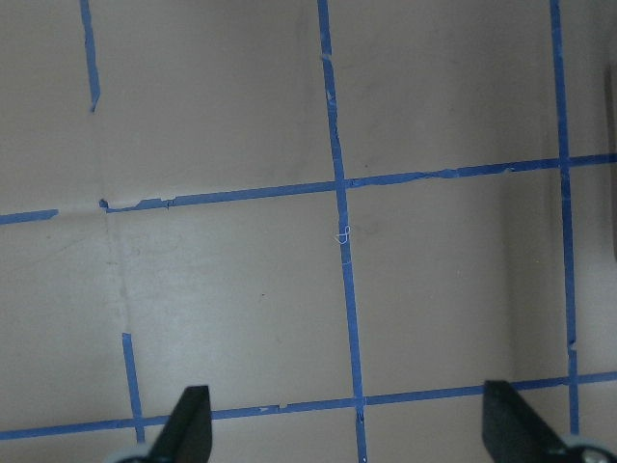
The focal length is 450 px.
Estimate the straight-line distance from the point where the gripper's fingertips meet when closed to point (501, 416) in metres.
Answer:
0.053

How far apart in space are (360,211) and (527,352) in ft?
0.791

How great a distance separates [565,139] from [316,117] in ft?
0.861

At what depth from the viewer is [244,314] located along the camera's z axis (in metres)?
0.486

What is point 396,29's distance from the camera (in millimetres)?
460

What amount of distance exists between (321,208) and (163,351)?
0.232 meters

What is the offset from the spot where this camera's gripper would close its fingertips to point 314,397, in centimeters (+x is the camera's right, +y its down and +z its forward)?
(-0.7, 12.6, 33.5)

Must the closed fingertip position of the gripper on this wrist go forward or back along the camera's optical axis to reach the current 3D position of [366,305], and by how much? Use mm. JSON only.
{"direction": "forward", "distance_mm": 326}

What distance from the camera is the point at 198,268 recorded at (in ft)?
1.581

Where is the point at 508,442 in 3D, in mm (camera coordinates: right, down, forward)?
(56, 60, 126)

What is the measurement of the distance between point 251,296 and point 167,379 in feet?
0.431

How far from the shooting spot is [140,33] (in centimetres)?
46.0

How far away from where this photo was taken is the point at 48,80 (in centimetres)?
46.4

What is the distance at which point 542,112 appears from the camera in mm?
467

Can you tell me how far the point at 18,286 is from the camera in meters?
0.483

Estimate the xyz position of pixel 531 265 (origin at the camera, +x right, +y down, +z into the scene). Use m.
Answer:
(0.238, 0.037, 0.482)

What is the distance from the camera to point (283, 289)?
0.484 m

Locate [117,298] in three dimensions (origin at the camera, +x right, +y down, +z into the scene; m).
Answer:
(-0.209, 0.072, 0.484)

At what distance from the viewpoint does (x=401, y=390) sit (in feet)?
1.621

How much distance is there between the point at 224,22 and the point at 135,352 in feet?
1.189

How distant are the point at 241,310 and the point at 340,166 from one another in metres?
0.188

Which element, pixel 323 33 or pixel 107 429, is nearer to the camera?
pixel 323 33

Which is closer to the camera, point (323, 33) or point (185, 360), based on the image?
point (323, 33)

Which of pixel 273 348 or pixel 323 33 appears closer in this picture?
pixel 323 33

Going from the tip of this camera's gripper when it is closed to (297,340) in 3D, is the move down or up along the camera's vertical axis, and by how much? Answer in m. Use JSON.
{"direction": "down", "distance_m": 0.061}
